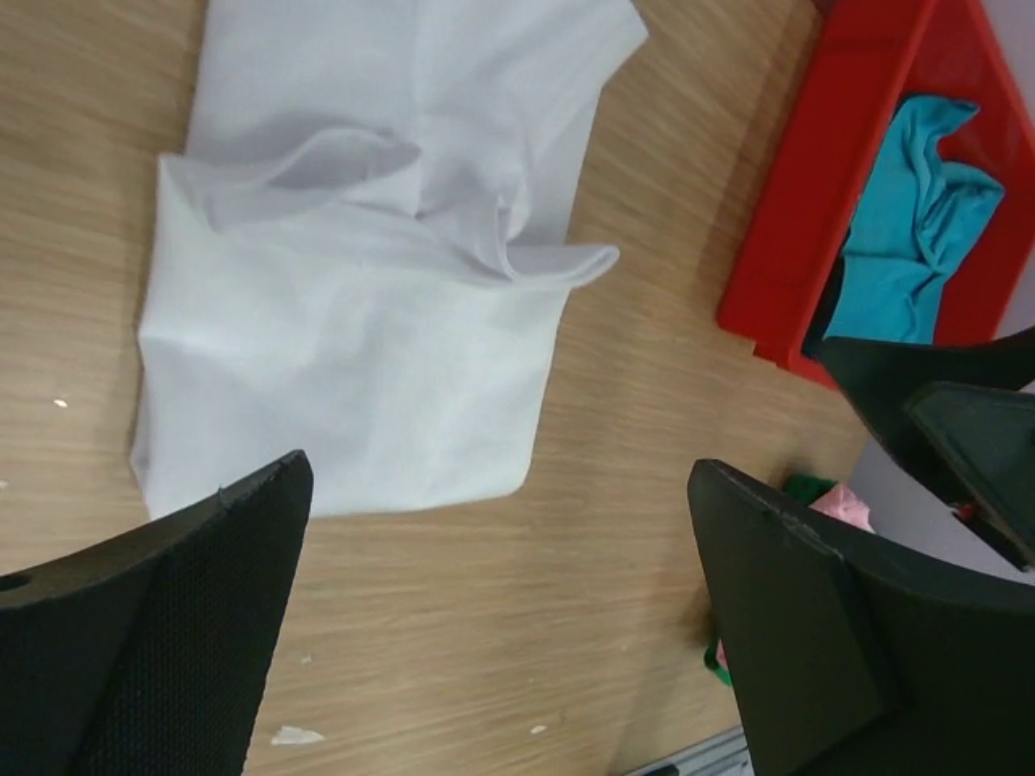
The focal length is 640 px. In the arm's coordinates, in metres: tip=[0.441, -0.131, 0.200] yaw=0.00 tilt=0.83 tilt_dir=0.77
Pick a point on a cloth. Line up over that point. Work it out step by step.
Cloth: at (364, 274)
Spot straight below the gripper: (269, 333)
Error right in the image ≈ 0.046 m
Error up in the image ≈ 0.021 m
Image right, in the arm's axes = (cos(yaw), sin(yaw)) = (cos(0.00), sin(0.00)) = (1.000, 0.000)
Image up, in the arm's axes = (-sin(yaw), cos(yaw)) = (0.000, 1.000)
Move = error right × image right + error up × image up = 0.046 × (1.000, 0.000) + 0.021 × (0.000, 1.000) = (0.046, 0.021) m
Goal = tip + move = (0.441, -0.131) + (0.046, 0.021) = (0.487, -0.110) m
Length of the move = √(0.046² + 0.021²) = 0.051 m
Lined up before the move (within 0.02 m)? 0.051 ≥ 0.02, so no
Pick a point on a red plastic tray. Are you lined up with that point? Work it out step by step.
Red plastic tray: at (885, 52)
Spot straight below the gripper: (269, 333)
Error right in the image ≈ 0.408 m
Error up in the image ≈ 0.144 m
Image right, in the arm's axes = (cos(yaw), sin(yaw)) = (cos(0.00), sin(0.00)) = (1.000, 0.000)
Image up, in the arm's axes = (-sin(yaw), cos(yaw)) = (0.000, 1.000)
Move = error right × image right + error up × image up = 0.408 × (1.000, 0.000) + 0.144 × (0.000, 1.000) = (0.408, 0.144) m
Goal = tip + move = (0.441, -0.131) + (0.408, 0.144) = (0.849, 0.013) m
Length of the move = √(0.408² + 0.144²) = 0.433 m
Lined up (within 0.02 m)? 0.433 ≥ 0.02, so no
